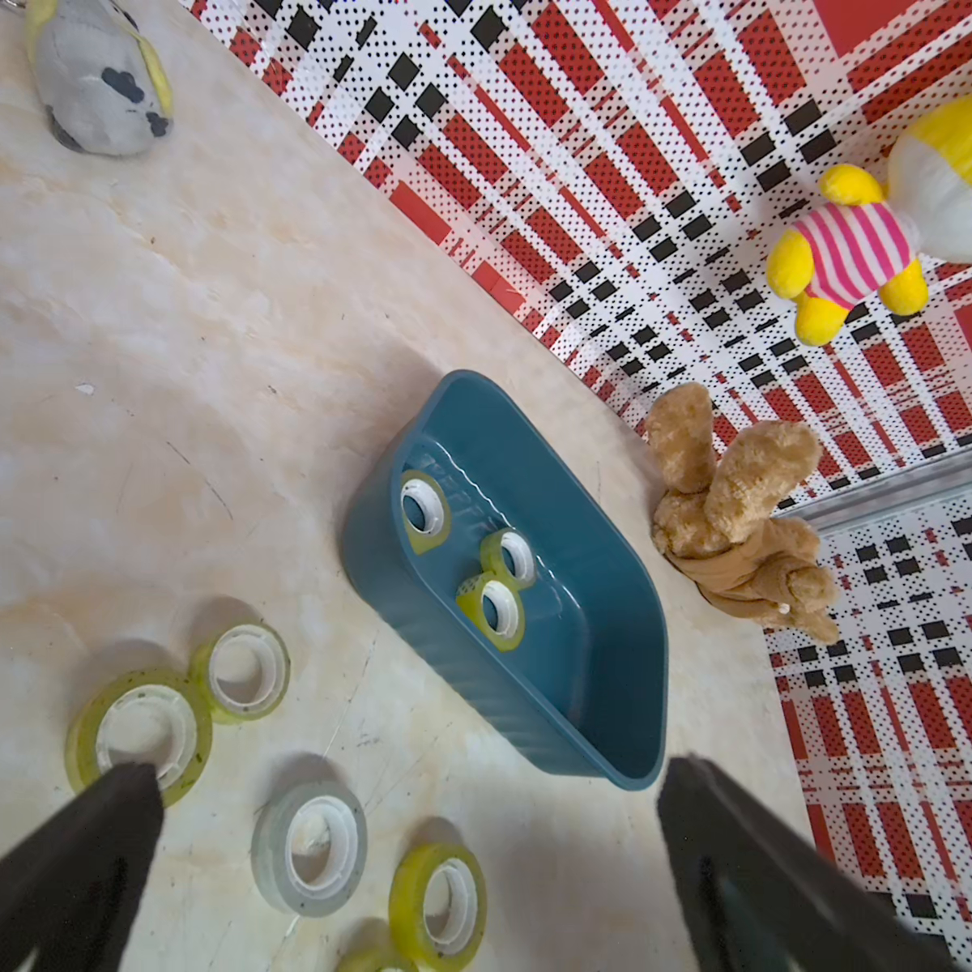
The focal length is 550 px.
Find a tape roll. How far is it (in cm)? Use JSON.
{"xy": [143, 720], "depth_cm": 21.9}
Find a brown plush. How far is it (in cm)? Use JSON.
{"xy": [748, 555], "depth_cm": 55.2}
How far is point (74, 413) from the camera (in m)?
0.24
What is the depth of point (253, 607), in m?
0.27
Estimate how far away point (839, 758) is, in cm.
67.6
